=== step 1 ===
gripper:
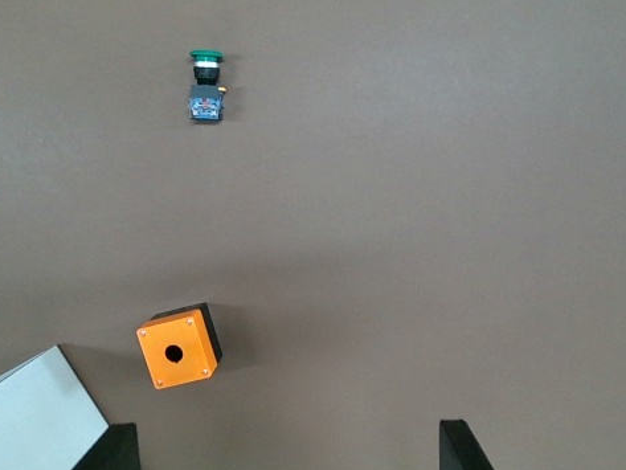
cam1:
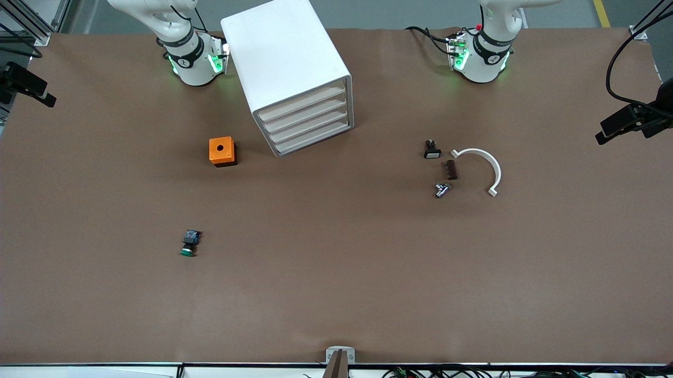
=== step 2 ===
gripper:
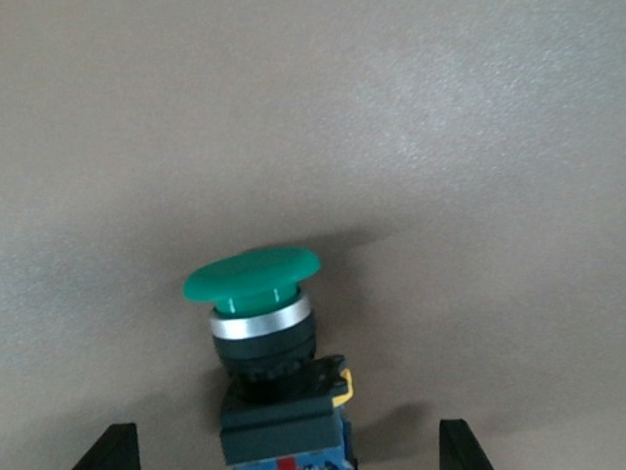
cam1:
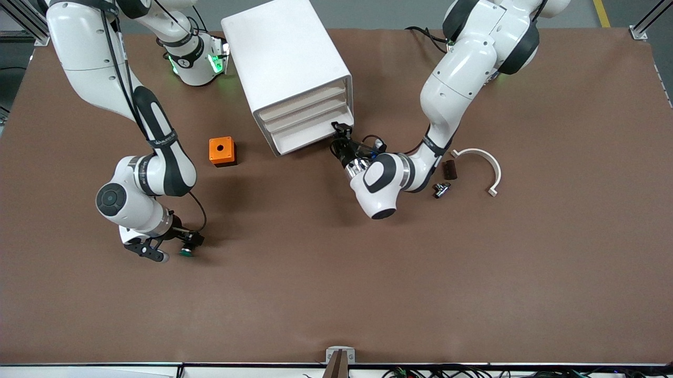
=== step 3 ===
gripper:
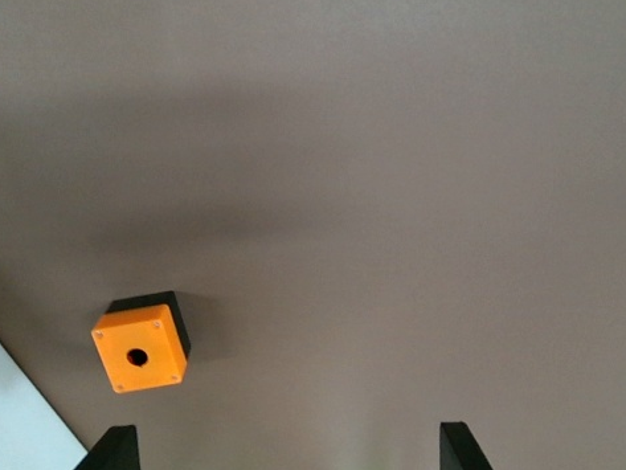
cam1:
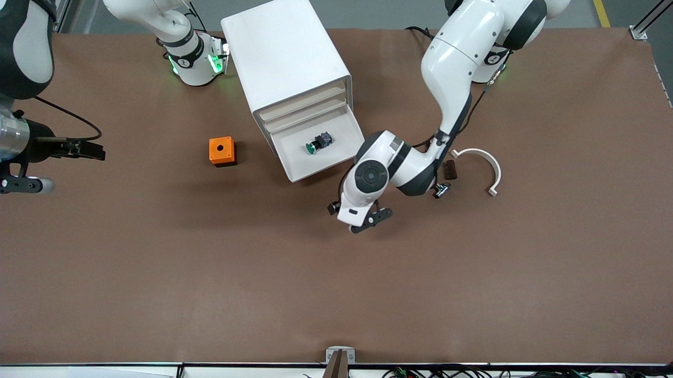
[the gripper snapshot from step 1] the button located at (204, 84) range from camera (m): 0.611
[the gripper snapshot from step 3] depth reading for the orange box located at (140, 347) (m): 0.515
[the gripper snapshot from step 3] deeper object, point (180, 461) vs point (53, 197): point (180, 461)
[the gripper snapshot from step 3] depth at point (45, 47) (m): 0.470
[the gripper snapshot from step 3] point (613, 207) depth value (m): 0.549
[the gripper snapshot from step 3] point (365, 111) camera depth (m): 0.502
